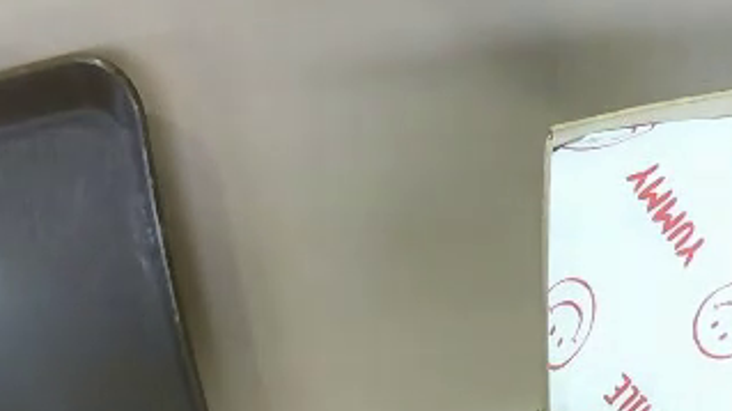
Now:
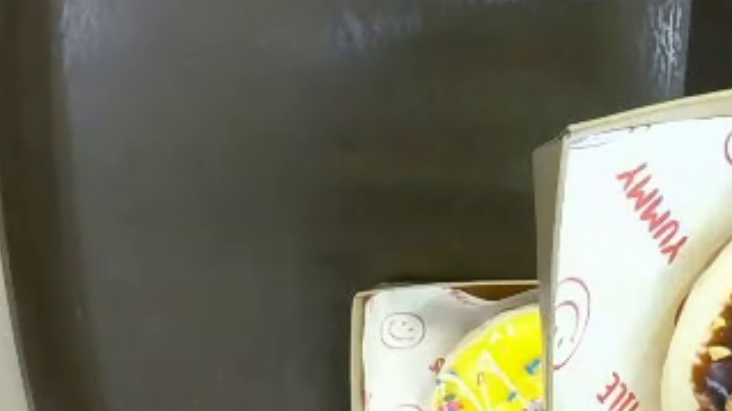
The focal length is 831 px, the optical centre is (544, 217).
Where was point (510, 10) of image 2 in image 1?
[47, 388]
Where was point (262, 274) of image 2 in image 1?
out of view
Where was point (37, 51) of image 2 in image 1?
out of view
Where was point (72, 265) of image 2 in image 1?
out of view
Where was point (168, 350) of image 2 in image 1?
out of view
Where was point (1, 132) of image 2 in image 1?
out of view
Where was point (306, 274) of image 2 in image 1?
out of view
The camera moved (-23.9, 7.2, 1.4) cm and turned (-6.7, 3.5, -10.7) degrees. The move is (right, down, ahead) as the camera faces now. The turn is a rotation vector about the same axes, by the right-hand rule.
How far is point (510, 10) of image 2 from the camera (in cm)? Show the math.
In image 1: (47, 388)
Lens distortion: too large to triangulate
Estimated depth: about 30.1 cm
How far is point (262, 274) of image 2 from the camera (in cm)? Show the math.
In image 1: out of view, so can't triangulate
Estimated depth: about 31.8 cm
